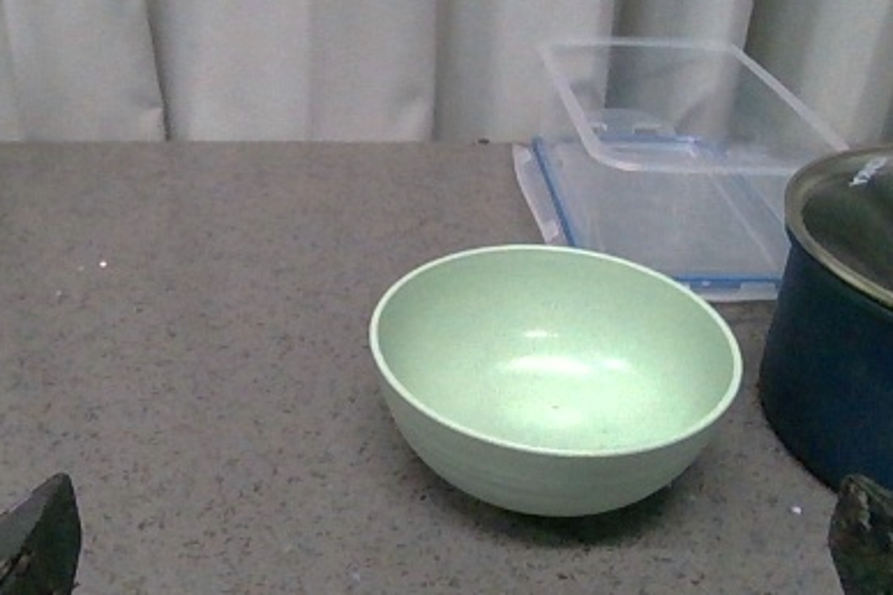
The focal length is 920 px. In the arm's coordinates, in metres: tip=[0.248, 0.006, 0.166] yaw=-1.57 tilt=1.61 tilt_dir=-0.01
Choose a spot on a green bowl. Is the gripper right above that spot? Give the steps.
Green bowl: pixel (557, 377)
Where the gripper would land: below the picture
Gap right in the picture ≈ 0.074 m
Gap up in the picture ≈ 0.261 m
Picture right, in the arm's axes = (cos(yaw), sin(yaw)) = (cos(-1.57), sin(-1.57)) = (0.001, -1.000)
Picture up, in the arm's axes = (-sin(yaw), cos(yaw)) = (1.000, 0.001)
Move = gap right · picture right + gap up · picture up = 0.074 · (0.001, -1.000) + 0.261 · (1.000, 0.001) = (0.261, -0.074) m
Goal = tip + move = (0.248, 0.006) + (0.261, -0.074) = (0.509, -0.068) m
Length of the move = √(0.261² + (-0.074)²) = 0.271 m
Lined up (within 0.02 m)? 0.271 ≥ 0.02, so no
